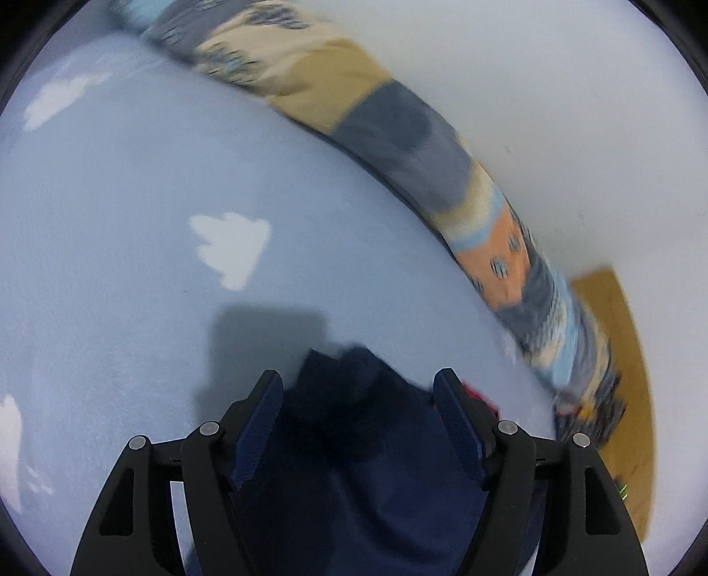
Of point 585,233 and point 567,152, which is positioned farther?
point 585,233

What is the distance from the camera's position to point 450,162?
381mm

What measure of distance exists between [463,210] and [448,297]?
0.486 feet

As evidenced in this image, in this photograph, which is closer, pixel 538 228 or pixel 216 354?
pixel 216 354

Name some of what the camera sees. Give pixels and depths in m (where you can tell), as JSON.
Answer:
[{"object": "dark navy garment", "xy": [354, 443]}, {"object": "white wall", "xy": [552, 110], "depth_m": 0.611}, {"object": "patchwork quilt strip", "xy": [421, 146], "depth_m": 0.361}]

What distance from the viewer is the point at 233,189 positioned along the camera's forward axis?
9.49 inches

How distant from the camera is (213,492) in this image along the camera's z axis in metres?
0.05

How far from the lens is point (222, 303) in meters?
0.20

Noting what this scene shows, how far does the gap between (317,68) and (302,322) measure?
1.144 ft

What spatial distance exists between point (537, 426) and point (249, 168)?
84.4cm

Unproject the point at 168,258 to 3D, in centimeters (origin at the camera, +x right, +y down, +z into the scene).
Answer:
(-15.0, -3.3, 18.0)

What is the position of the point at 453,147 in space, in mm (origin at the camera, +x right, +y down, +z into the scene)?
(156, -248, 380)

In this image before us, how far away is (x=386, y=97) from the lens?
1.048 feet

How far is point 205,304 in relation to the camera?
0.624ft

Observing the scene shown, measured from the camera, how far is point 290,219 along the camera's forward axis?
0.28 metres

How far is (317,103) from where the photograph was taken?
1.039 feet

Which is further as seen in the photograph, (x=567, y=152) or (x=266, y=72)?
(x=567, y=152)

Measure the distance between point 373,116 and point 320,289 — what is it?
26.3 cm
